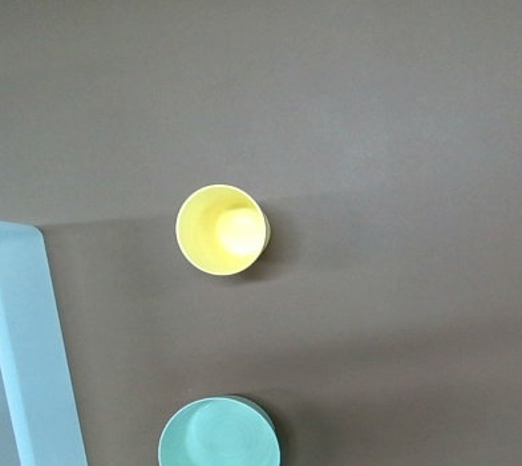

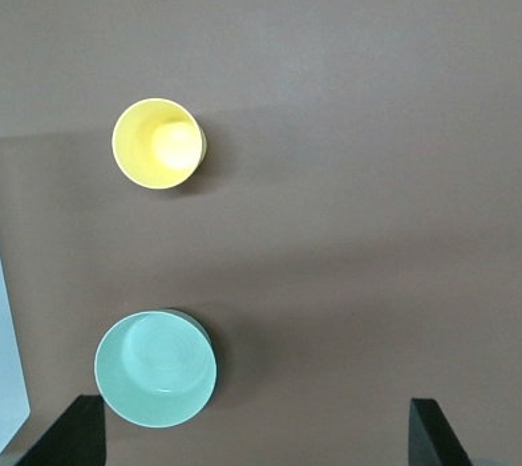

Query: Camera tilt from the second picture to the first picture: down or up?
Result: up
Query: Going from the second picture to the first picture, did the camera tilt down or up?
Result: up
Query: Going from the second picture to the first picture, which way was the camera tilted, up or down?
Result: up
